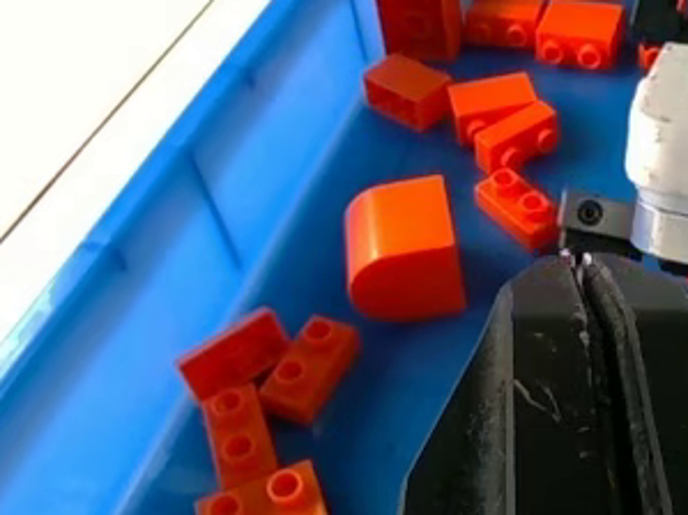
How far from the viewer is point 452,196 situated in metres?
0.30

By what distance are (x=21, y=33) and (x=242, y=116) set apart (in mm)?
214

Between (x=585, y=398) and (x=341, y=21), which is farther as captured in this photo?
(x=341, y=21)

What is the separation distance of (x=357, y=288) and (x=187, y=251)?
4.9 cm

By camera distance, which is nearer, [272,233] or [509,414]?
[509,414]

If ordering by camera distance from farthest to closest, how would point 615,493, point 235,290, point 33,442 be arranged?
1. point 235,290
2. point 33,442
3. point 615,493

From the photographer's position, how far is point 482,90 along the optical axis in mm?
318

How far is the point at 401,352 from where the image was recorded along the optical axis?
10.35 inches

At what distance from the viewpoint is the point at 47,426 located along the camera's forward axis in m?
0.22

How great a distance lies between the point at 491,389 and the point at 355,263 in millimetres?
190

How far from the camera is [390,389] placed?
0.839 feet

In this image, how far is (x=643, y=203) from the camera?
0.17 metres

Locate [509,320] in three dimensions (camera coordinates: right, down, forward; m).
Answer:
(0.014, 0.005, 0.076)

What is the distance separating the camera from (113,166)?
14.00 inches

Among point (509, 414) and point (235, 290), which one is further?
point (235, 290)

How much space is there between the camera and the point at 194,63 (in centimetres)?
39.7

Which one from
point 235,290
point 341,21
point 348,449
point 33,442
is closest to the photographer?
point 33,442

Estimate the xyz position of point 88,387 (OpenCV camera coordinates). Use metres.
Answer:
(-0.061, 0.031, 0.234)

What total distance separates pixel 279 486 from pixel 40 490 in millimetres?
54

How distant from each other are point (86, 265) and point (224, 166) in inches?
2.36

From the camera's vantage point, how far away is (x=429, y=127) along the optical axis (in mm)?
331

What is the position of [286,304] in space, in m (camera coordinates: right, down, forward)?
(-0.017, 0.014, 0.283)

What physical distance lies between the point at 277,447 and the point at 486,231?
95 millimetres
